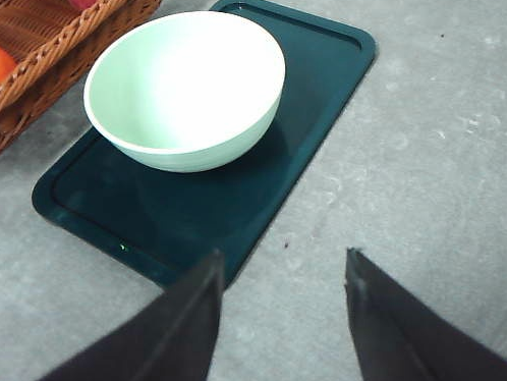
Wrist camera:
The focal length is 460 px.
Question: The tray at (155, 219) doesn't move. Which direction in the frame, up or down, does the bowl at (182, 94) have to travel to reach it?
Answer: down

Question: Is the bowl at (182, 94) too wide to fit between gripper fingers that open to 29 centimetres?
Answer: no

